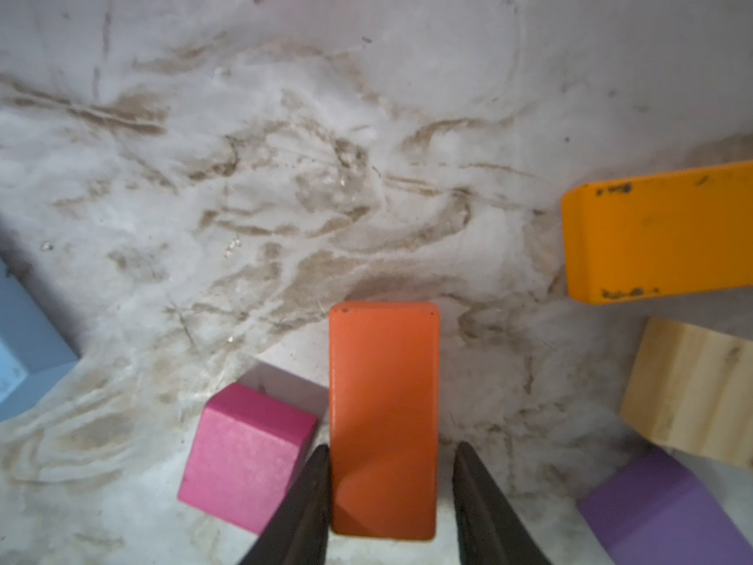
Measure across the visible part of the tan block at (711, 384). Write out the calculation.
Physical size ≈ 3.0 cm
Opposite edges: (692, 454), (726, 334)
Size in the image = √((726 − 692)² + (454 − 334)²) = 125 px
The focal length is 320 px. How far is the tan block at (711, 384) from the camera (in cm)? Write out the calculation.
Depth = focal length × physical size / size in the image = 320 × 3.0 / 125 = 7.7 cm
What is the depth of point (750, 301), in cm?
9.1
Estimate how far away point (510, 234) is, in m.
0.10
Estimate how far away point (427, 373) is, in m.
0.08
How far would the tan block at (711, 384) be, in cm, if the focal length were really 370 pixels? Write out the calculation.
Depth = focal length × physical size / size in the image = 370 × 3.0 / 125 = 8.9 cm
